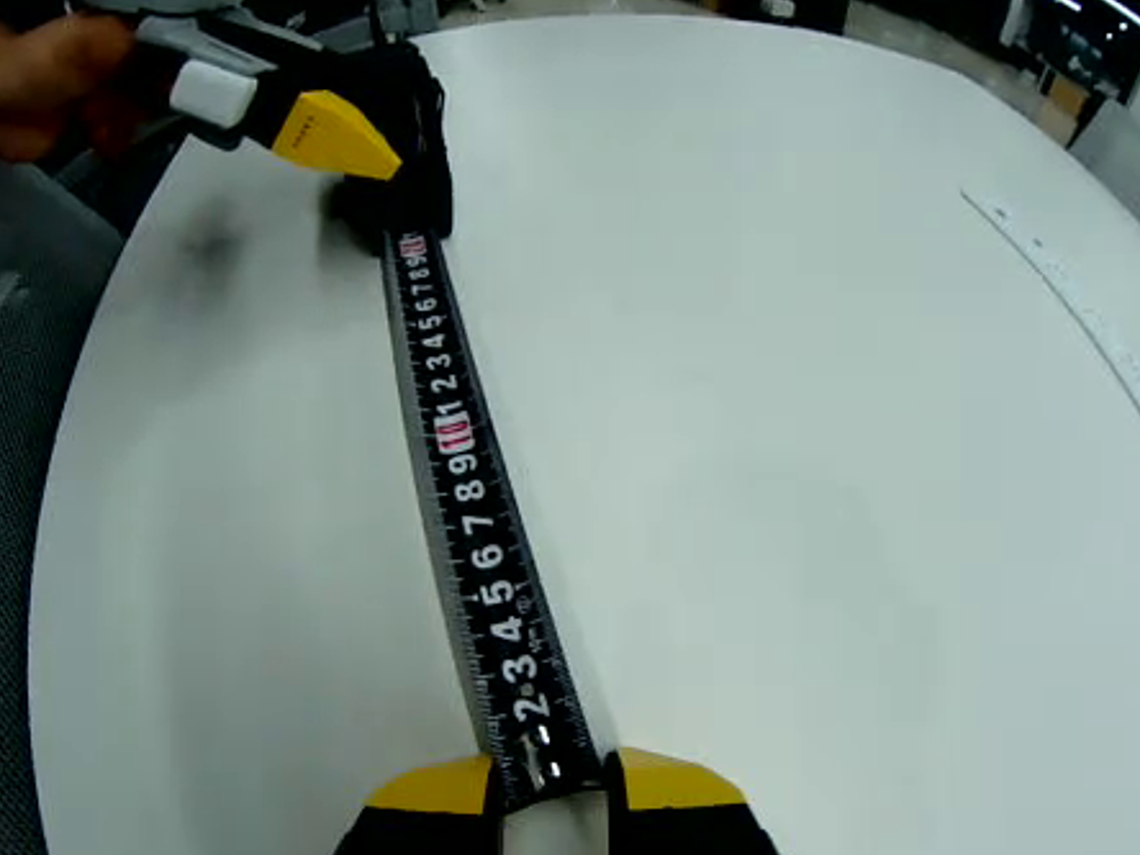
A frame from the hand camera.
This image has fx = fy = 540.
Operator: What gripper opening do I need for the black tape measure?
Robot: 2.5cm
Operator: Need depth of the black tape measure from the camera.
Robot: 12.7cm
